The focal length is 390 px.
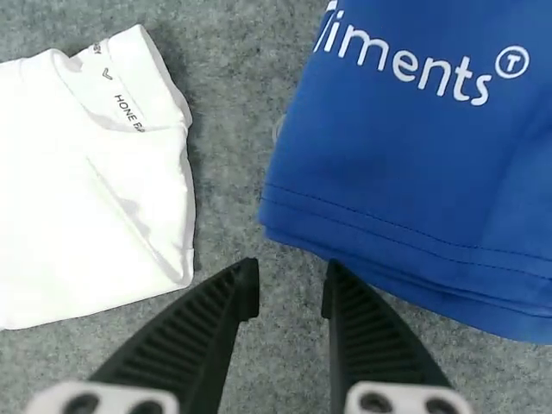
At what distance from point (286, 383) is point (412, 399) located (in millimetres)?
157

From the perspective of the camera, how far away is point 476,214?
0.506 feet

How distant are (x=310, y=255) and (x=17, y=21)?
213 mm

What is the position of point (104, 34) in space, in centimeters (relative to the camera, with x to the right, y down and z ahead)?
(-10.1, -9.7, 21.9)

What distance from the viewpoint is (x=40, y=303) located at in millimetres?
215

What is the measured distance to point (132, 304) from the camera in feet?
0.707

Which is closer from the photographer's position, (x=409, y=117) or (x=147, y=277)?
(x=409, y=117)

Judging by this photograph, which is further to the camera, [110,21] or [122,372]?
[110,21]

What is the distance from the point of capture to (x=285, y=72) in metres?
0.218

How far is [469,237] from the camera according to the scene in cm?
15.4

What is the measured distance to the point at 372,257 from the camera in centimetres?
15.7

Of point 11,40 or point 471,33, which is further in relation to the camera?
point 11,40

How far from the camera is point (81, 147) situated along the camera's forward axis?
0.200m

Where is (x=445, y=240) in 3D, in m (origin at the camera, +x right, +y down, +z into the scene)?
(0.064, 0.013, 0.155)

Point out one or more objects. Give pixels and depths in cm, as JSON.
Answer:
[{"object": "blue shirt", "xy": [432, 155], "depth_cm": 16.0}]

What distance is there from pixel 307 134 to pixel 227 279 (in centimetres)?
7.1

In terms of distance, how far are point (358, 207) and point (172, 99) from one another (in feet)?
0.363

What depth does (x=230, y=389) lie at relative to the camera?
0.215 meters
